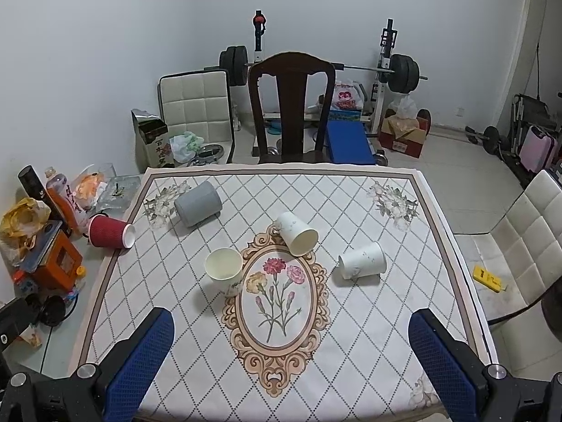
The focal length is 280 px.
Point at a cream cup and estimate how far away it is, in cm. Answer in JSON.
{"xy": [224, 269], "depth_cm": 53.0}
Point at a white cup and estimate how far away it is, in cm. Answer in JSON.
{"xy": [298, 233], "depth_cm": 60.1}
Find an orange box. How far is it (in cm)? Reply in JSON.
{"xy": [59, 260], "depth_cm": 52.2}
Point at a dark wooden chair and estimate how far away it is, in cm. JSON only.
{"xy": [291, 101], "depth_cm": 131.7}
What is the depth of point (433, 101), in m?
2.364
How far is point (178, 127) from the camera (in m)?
1.479
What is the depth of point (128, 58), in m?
0.977
